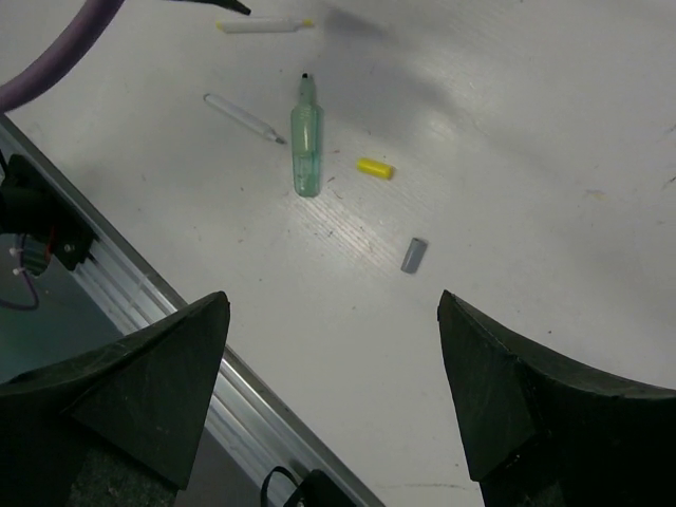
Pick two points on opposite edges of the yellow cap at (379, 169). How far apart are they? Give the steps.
True size ≈ 3.6 cm
Edges: (356, 162), (393, 174)
Apparent size = √((393 − 356)² + (174 − 162)²) = 39 px
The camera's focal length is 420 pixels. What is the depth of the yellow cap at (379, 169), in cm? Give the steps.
Distance from the camera = focal length × true size ÷ apparent size = 420 × 3.6 ÷ 39 = 38.8 cm
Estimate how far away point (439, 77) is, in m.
0.35
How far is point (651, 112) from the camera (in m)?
0.29
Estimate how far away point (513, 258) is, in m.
0.34
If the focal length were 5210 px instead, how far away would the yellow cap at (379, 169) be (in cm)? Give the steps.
Distance from the camera = focal length × true size ÷ apparent size = 5210 × 3.6 ÷ 39 = 480.9 cm
